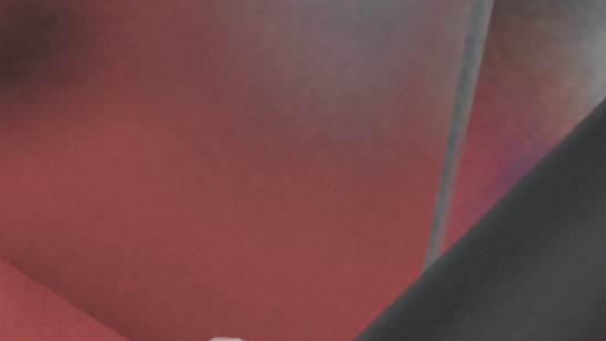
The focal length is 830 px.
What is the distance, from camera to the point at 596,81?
504mm

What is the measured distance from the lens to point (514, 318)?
194 millimetres

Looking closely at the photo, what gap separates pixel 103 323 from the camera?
52.6 cm

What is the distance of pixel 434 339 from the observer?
0.652 feet

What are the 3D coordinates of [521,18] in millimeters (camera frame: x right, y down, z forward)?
(72, -50, 275)

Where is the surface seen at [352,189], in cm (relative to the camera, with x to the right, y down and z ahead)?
(1.8, 0.7, 31.1)

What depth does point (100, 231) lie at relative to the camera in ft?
1.483

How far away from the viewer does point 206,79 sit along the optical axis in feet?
1.053

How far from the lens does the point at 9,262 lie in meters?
0.556

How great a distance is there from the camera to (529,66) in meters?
0.317

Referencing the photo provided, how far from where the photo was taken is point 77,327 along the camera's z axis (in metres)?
0.525
